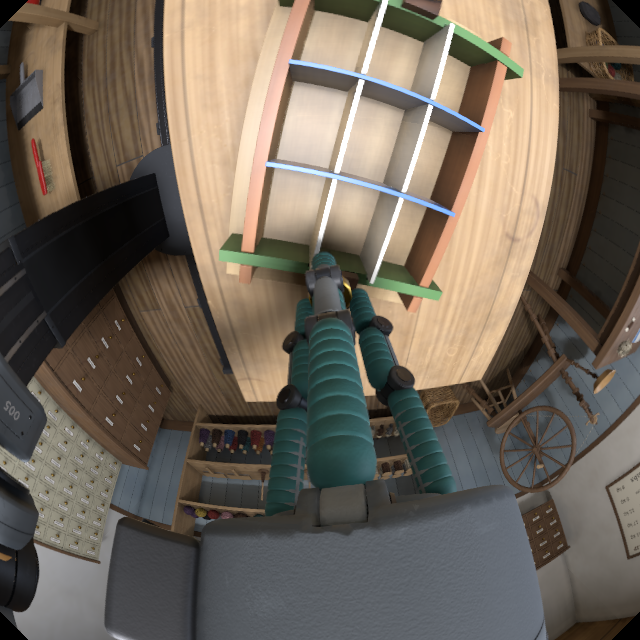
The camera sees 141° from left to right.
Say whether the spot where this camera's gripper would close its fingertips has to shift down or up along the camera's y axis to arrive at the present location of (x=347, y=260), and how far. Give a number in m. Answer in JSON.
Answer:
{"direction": "up", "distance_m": 0.049}

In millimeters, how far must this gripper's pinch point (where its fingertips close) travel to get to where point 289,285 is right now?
176

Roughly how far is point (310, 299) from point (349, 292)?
0.027 metres

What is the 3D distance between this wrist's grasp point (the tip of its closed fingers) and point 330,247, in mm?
130

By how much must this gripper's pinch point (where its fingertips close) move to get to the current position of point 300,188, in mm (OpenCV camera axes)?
(-27, -121, 69)

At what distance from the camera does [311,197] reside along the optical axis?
25.1 cm

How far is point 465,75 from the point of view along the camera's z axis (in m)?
0.158

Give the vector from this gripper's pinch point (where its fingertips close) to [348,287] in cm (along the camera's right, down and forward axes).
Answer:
(1.2, -0.7, -0.4)

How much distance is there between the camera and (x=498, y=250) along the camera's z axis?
12.40 inches

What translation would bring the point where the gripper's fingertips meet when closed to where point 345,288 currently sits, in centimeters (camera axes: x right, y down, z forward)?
(1.0, -0.7, -0.4)

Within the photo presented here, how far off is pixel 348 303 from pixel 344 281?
0.054 feet

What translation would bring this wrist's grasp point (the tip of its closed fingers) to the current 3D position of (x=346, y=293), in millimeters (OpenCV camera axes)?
(11, -3, -2)

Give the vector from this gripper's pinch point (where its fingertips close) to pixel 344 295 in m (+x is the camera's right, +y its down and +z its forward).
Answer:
(0.009, -0.002, -0.001)

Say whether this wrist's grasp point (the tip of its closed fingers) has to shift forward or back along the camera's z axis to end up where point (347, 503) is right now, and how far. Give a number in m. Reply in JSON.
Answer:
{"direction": "back", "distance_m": 0.135}

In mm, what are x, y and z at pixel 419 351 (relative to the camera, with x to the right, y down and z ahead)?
(174, 55, 431)

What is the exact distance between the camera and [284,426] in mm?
116

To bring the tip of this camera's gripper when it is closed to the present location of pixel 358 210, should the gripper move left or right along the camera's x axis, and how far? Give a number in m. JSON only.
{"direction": "right", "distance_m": 0.034}

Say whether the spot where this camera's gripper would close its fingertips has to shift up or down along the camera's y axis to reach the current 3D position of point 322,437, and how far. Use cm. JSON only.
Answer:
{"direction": "down", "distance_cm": 4.0}

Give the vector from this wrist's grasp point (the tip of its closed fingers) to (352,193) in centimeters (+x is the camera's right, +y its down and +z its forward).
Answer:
(2.7, -11.8, 7.4)
